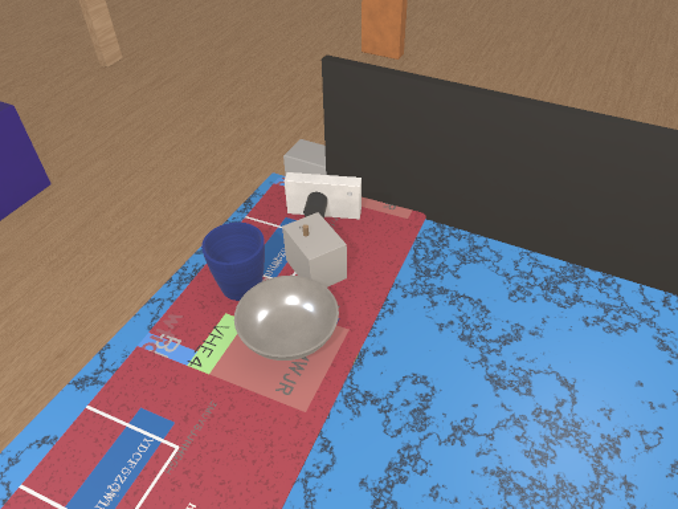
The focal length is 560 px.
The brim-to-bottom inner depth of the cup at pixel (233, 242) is 8.2 cm.
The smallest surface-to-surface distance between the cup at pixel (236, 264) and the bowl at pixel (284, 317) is 1.0 cm.
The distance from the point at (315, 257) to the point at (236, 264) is 10.5 cm.
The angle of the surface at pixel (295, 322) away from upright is 90°.
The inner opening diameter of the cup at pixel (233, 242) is 7.4 cm.
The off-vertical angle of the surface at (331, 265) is 0°.
